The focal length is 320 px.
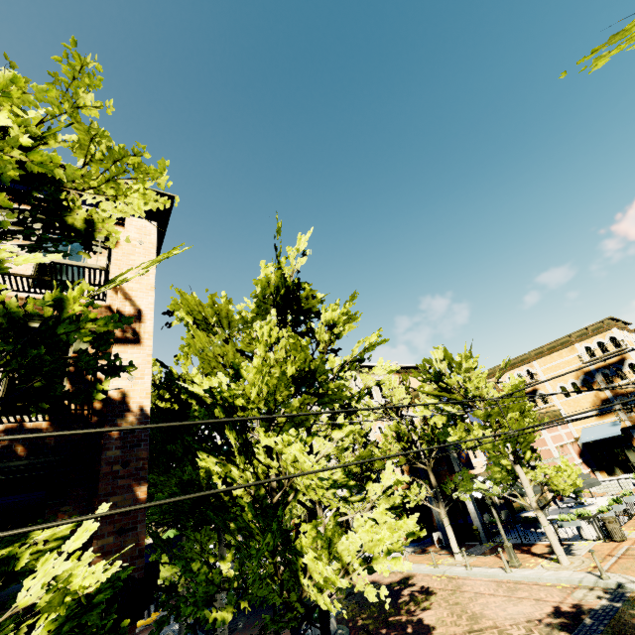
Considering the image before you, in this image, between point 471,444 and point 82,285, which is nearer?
point 82,285

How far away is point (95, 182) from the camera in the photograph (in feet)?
15.3

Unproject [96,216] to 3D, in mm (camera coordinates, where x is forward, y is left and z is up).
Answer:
(4949, 3441, 1570)

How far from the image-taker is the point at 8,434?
5.95 meters

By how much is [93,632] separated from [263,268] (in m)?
7.00

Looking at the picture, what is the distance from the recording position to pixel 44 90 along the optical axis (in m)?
2.43

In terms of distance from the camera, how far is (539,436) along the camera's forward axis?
14.0m

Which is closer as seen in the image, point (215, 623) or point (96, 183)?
point (96, 183)

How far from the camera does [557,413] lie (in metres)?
30.0

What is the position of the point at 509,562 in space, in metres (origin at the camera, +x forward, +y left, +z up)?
(14.36, -8.68, -11.06)

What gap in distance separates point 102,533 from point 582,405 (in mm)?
36583

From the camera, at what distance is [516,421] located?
14.4 meters

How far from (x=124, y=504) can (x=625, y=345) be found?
3544cm

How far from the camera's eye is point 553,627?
30.8ft

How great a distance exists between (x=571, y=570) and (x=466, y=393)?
742cm

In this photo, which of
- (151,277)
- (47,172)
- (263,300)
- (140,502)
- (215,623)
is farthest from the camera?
(151,277)

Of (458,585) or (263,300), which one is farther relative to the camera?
(458,585)

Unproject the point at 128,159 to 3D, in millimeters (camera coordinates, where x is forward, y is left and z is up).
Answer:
(4719, 2809, 2352)

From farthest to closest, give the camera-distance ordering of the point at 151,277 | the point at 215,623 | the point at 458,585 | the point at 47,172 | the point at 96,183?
1. the point at 458,585
2. the point at 151,277
3. the point at 215,623
4. the point at 96,183
5. the point at 47,172

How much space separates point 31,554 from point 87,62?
576 centimetres

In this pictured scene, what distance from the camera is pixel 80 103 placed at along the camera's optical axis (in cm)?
402

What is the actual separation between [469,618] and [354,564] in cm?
865

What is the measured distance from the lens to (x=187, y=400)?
1254 cm
